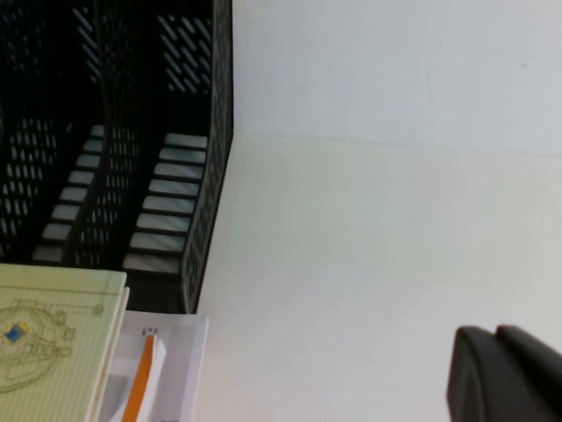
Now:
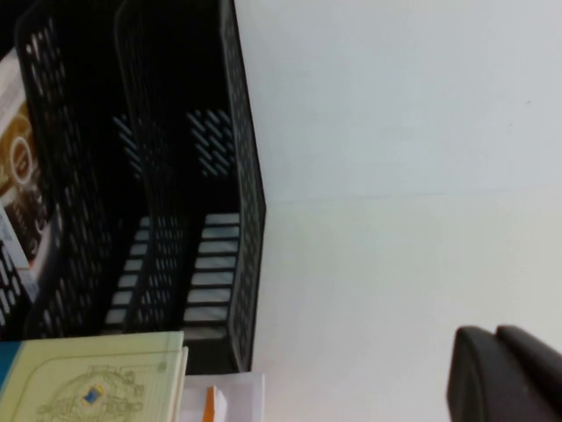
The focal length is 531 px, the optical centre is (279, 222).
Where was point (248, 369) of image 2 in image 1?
[194, 309]
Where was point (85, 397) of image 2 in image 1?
[7, 335]
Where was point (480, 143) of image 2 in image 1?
[471, 102]
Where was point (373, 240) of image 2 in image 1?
[342, 188]
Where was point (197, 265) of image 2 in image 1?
[151, 188]
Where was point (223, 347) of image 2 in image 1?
[172, 287]
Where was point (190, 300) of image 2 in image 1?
[139, 224]
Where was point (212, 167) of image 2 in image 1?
[180, 82]
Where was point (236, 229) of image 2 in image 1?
[200, 155]
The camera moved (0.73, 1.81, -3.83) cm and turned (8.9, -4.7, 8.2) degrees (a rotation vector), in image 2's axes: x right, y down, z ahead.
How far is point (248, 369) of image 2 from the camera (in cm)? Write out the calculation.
In image 1: (194, 309)
Lens distortion: small
Corrected for the turn = (194, 309) rotated by (-8.9, 4.7, -8.2) degrees = (255, 404)
Shift in y = 404 - 369 = 35 px
Pixels from centre = 404 - 222 = 182 px
Depth = (focal length * move down - pixels from centre * move ahead) / shift = (531 * 1.81 - 182 * (-3.83)) / 35 = (961.11 - (-697.06)) / 35 = 1658.17 / 35 = 47.4 cm
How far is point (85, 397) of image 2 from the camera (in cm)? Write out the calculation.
In image 1: (7, 335)
Lens distortion: small
Corrected for the turn = (7, 335) rotated by (-8.9, 4.7, -8.2) degrees = (72, 455)
Shift in y = 455 - 397 = 58 px
Pixels from centre = 455 - 222 = 233 px
Depth = (focal length * move down - pixels from centre * move ahead) / shift = (531 * 1.81 - 233 * (-3.83)) / 58 = (961.11 - (-892.39)) / 58 = 1853.5 / 58 = 32.0 cm
